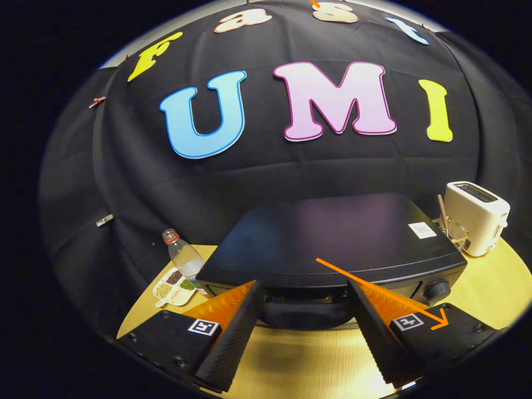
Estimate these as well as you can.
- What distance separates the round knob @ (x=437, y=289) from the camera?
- About 4 inches.
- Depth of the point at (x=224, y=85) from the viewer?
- About 18 inches.
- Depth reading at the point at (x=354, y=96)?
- About 16 inches.
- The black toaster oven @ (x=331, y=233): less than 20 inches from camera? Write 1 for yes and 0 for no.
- 1
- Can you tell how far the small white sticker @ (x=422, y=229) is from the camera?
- About 7 inches.
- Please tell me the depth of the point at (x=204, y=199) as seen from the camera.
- About 24 inches.
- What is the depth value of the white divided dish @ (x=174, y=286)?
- About 16 inches.
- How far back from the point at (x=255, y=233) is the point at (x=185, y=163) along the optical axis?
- About 12 inches.
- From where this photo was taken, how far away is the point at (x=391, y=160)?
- About 19 inches.
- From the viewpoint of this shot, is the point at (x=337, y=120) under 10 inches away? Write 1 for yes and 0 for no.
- 0
